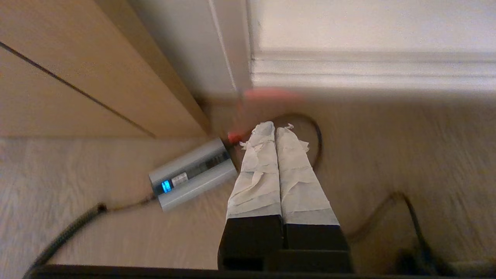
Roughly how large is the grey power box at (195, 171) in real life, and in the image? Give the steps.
Real size ≈ 22.0 cm
Endpoints: (154, 193), (229, 155)
Size in pixels = √((229 − 154)² + (193 − 155)²) = 84 px
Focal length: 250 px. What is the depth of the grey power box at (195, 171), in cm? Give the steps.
Distance = focal length × real size / size in pixels = 250 × 22.0 / 84 = 65.5 cm
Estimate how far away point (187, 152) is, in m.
0.743
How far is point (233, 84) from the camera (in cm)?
68.4
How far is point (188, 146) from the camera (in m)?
0.747
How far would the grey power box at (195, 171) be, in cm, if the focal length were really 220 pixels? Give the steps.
Distance = focal length × real size / size in pixels = 220 × 22.0 / 84 = 57.6 cm
